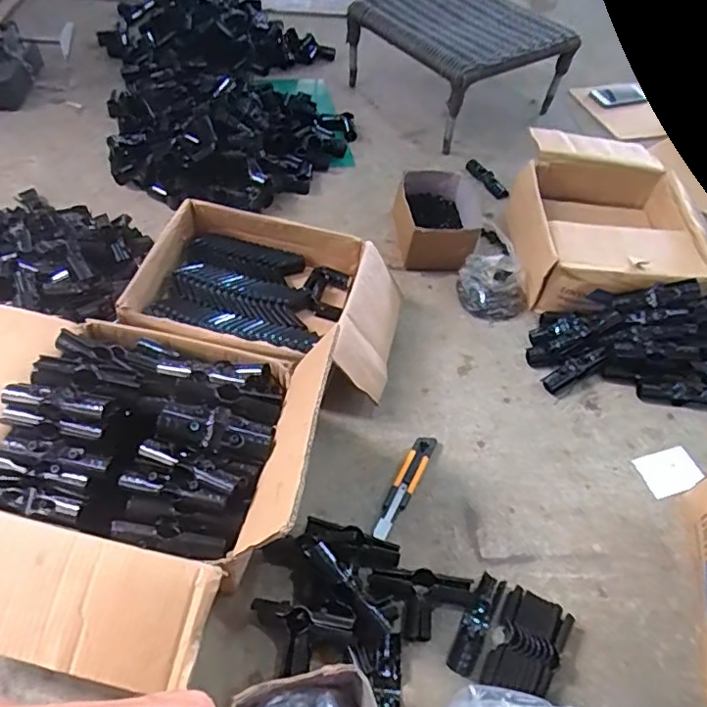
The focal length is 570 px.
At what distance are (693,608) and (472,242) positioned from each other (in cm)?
67.6

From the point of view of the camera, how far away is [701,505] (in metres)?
0.817

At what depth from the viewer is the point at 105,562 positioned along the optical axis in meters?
0.607

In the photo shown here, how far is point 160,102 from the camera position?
4.313 ft

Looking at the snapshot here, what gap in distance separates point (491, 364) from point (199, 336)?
1.641ft

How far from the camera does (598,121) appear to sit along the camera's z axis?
5.317 feet

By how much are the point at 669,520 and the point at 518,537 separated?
23.4 centimetres

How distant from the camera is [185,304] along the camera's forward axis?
912mm

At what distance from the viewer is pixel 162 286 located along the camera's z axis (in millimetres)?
955

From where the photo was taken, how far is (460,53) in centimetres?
132.5

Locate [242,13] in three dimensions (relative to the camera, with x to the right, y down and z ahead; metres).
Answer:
(-0.295, -0.898, 1.518)

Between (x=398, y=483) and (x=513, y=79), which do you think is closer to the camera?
(x=398, y=483)

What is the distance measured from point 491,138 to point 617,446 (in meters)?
0.925

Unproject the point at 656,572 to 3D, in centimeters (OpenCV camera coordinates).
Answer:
(41.7, 30.3, 80.2)

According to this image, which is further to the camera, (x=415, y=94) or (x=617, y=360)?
(x=415, y=94)

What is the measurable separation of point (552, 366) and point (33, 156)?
1156 millimetres

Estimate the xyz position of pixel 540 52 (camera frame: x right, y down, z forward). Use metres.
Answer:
(0.424, -0.686, 1.339)

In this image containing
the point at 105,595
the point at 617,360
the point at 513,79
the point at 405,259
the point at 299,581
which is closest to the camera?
the point at 105,595

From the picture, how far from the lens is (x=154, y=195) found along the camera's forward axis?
1178mm

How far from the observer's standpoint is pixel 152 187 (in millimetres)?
1168

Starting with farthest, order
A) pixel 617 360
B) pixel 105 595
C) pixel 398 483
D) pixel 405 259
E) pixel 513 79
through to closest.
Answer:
pixel 513 79 → pixel 405 259 → pixel 617 360 → pixel 398 483 → pixel 105 595

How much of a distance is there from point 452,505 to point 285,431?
30.4 centimetres
